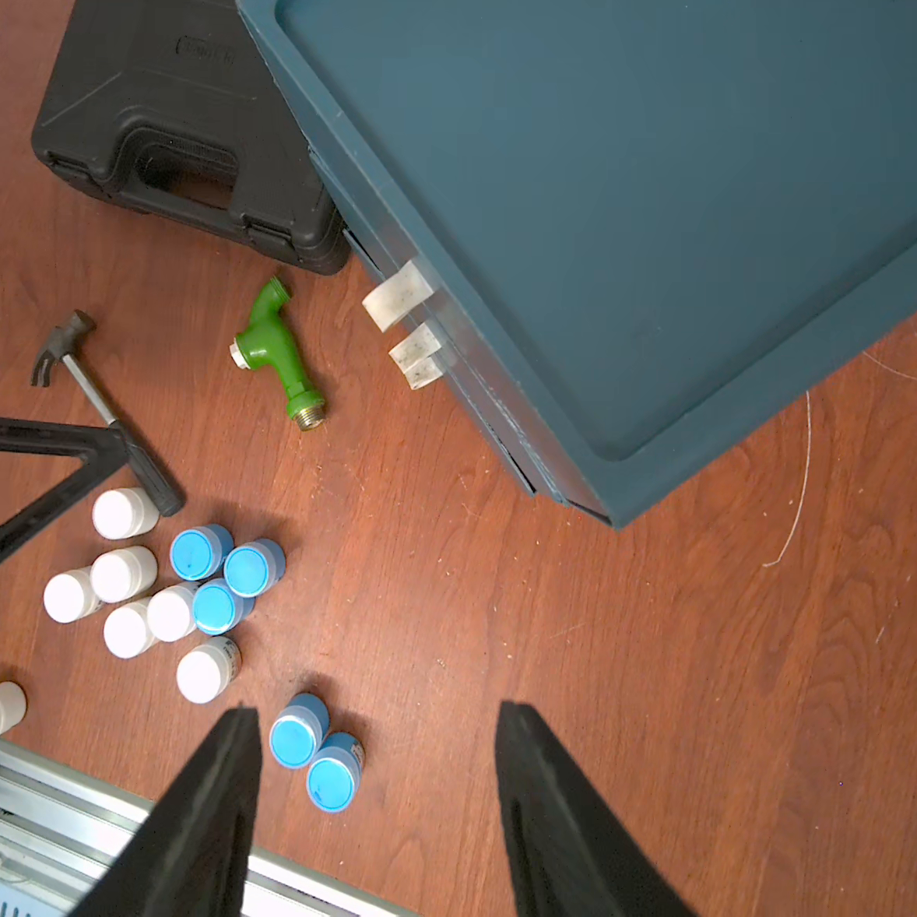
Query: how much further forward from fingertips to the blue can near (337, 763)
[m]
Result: 0.156 m.
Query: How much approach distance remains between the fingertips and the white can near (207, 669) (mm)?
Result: 192 mm.
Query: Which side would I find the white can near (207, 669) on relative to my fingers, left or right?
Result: Left.
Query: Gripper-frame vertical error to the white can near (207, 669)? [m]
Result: 0.199 m down.
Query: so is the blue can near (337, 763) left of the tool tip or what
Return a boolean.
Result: True
